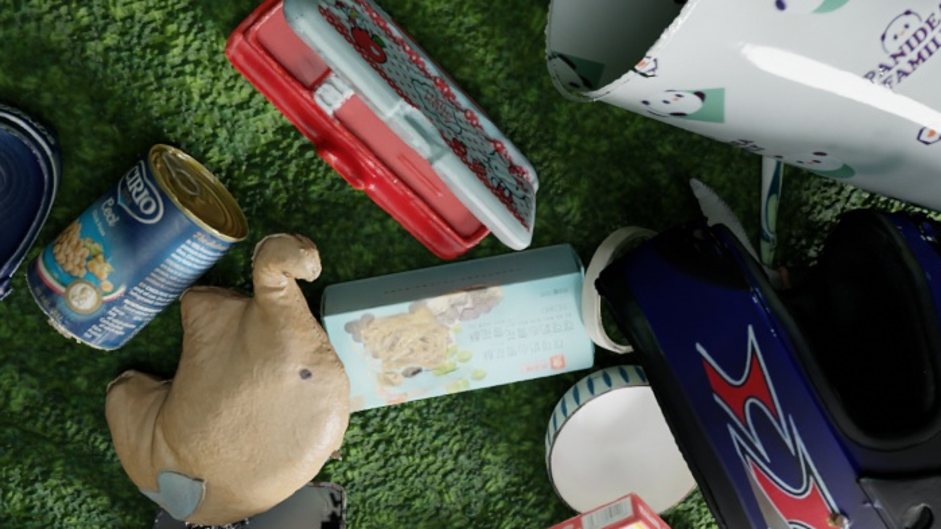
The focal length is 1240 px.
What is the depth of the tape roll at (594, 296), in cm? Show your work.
Edges: (625, 226), (601, 348)
Physical size ≈ 8.4 cm
Size in pixels = √((625 - 601)² + (348 - 226)²) = 124 px
Distance = focal length · physical size / size in pixels = 1240 · 8.4 / 124 = 84.0 cm
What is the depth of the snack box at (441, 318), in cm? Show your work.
Edges: (323, 328), (583, 282)
Physical size ≈ 17.7 cm
Size in pixels = √((583 - 323)² + (328 - 282)²) = 264 px
Distance = focal length · physical size / size in pixels = 1240 · 17.7 / 264 = 83.1 cm
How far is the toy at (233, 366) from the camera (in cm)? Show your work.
Edges: (124, 473), (327, 335)
Physical size ≈ 15.5 cm
Size in pixels = √((327 - 124)² + (473 - 335)²) = 245 px
Distance = focal length · physical size / size in pixels = 1240 · 15.5 / 245 = 78.4 cm
